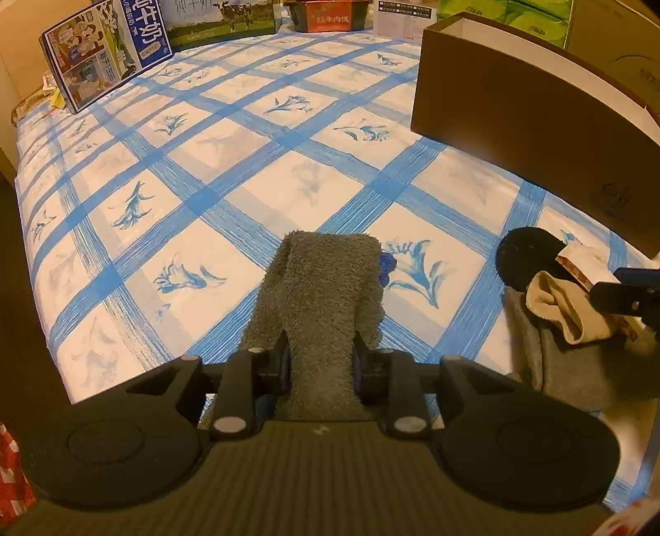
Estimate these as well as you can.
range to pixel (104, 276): 0.21 m
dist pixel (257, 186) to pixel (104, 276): 0.16 m
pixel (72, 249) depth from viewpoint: 0.23 m
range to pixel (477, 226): 0.23 m
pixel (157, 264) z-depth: 0.22 m
